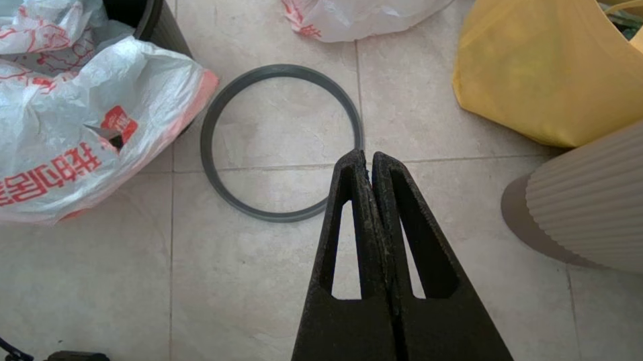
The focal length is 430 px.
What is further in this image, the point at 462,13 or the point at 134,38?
the point at 462,13

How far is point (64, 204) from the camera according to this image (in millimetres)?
449

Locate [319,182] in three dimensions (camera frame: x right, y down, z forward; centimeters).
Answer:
(-0.2, 0.2, 66.5)

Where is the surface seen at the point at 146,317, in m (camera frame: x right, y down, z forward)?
(-0.256, 0.200, 0.630)

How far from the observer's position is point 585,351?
611 mm

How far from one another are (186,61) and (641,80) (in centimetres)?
45.9

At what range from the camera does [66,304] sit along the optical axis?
2.083ft

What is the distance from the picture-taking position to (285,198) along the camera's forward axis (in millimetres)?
662

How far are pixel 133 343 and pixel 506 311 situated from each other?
1.805 ft

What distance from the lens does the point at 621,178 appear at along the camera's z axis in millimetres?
401

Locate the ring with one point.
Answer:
(281, 141)

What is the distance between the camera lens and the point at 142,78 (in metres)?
0.449

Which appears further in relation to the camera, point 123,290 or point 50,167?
point 123,290

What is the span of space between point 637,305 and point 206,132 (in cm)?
71.1

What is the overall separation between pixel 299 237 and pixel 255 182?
0.110 meters

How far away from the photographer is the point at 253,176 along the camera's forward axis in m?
0.668

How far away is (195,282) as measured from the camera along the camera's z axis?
63.9 centimetres
